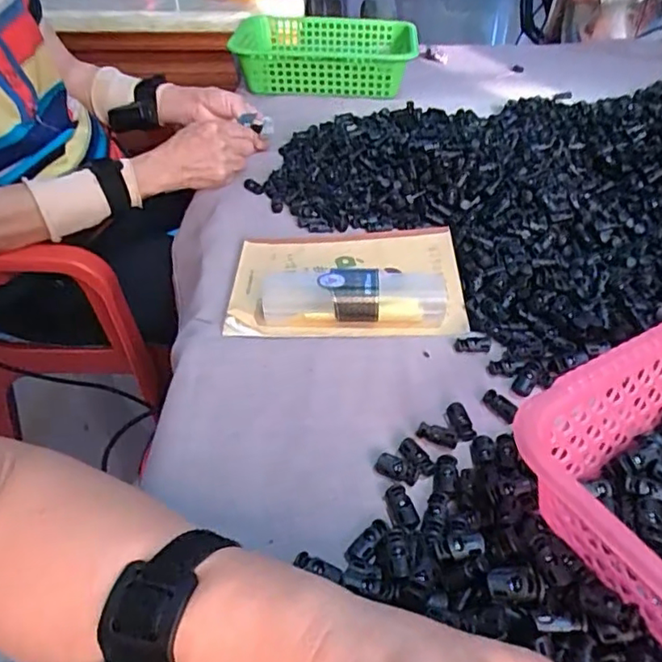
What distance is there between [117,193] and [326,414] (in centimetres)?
41.7

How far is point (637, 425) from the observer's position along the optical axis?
1.207 ft

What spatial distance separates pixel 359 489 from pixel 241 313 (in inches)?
7.86

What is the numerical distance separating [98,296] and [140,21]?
124.4 centimetres

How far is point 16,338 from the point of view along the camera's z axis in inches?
30.75

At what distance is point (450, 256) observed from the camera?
55.2 centimetres

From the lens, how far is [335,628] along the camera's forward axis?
23.1 cm

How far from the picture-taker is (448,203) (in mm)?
632

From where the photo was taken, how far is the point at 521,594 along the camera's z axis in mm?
289

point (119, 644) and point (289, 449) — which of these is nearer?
point (119, 644)

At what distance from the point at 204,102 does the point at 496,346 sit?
0.55m

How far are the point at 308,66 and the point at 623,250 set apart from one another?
570mm

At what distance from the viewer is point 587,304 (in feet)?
1.56

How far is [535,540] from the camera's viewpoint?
31.1 cm

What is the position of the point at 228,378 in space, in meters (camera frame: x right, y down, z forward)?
(-0.078, 0.035, 0.447)

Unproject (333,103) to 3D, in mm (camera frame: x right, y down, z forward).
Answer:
(3, -361, 893)

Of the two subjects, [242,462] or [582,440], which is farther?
[242,462]

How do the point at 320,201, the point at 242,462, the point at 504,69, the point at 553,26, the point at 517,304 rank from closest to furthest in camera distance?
the point at 242,462
the point at 517,304
the point at 320,201
the point at 504,69
the point at 553,26

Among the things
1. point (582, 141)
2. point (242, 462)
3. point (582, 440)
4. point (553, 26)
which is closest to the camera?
point (582, 440)

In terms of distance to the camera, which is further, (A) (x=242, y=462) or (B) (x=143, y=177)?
(B) (x=143, y=177)

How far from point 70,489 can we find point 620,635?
0.920ft

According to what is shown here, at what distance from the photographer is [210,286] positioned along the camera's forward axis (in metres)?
0.56

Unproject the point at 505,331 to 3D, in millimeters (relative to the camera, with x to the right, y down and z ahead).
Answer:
(146, 0, 473)
